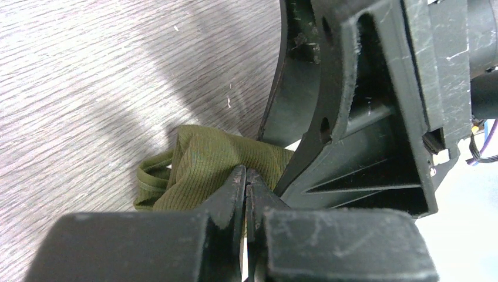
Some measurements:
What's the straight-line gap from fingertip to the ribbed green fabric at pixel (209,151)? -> 2.7 cm
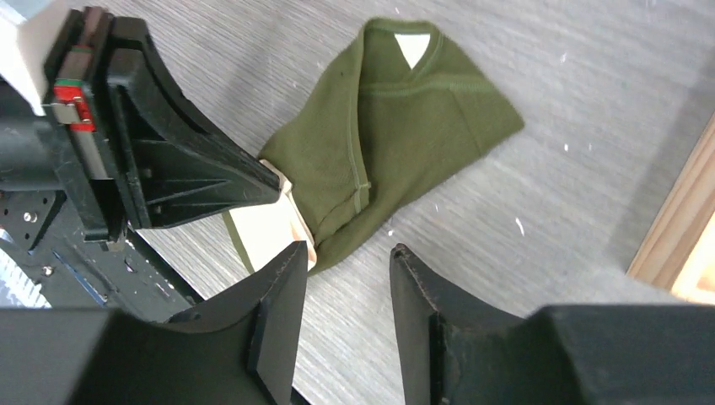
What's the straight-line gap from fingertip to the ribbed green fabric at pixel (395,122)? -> 10.9 cm
